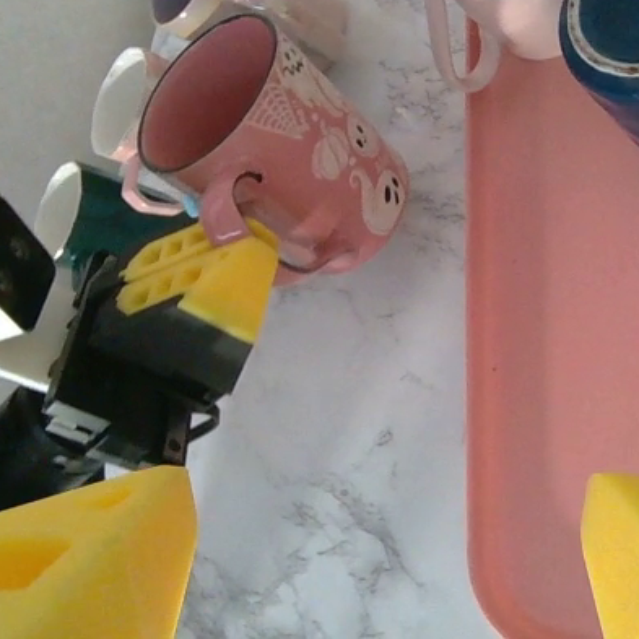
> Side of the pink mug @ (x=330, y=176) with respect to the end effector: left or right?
From the hand's current position, the pink mug @ (x=330, y=176) is to the left.
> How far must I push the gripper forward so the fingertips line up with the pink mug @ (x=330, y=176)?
In the pointing direction, the distance still to close between the jaws and the pink mug @ (x=330, y=176) is 0.212 m.
